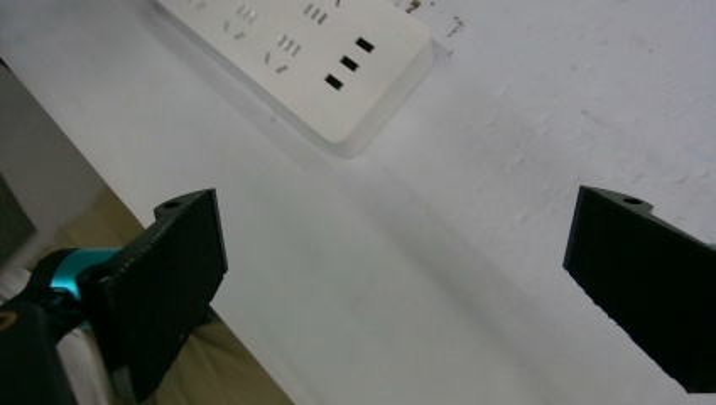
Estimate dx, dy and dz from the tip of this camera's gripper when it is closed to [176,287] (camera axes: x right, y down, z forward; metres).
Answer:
(-0.047, 0.011, -0.036)

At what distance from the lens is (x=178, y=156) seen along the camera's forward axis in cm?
26.8

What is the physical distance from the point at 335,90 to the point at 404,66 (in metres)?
0.041

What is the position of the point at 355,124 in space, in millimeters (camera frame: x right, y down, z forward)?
(-1, -44, 206)

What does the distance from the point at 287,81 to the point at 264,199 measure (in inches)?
3.05

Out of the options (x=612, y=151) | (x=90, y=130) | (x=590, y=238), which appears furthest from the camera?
(x=90, y=130)

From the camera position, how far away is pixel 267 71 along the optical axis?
0.744ft

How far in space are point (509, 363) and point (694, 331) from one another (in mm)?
141

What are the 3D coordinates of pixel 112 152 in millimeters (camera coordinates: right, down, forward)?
(-191, -38, 284)

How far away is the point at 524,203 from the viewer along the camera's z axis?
0.667ft

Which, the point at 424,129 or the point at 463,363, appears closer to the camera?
the point at 463,363

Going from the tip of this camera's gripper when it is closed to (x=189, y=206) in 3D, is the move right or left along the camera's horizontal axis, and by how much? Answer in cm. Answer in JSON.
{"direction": "left", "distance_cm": 4.7}

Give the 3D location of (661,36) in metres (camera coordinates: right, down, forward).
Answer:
(0.167, -0.091, 0.200)

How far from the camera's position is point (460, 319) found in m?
0.201

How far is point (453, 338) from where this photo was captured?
201 mm

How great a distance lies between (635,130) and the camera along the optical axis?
19.5 centimetres

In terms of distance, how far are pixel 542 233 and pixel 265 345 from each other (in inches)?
6.90

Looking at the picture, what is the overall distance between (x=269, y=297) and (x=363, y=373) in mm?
74

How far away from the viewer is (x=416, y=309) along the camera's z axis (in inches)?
8.20

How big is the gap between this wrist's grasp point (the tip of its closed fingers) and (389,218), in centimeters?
10.9

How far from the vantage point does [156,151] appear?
0.898 feet

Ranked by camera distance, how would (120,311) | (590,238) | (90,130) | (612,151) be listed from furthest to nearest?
1. (90,130)
2. (612,151)
3. (590,238)
4. (120,311)

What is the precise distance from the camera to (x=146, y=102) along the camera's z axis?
28.4 cm

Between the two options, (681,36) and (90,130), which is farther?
(90,130)

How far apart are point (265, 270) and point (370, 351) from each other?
0.270ft

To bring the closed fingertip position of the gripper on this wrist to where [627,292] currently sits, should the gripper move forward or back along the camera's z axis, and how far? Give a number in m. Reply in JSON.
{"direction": "back", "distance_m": 0.031}

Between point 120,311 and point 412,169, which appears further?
point 412,169
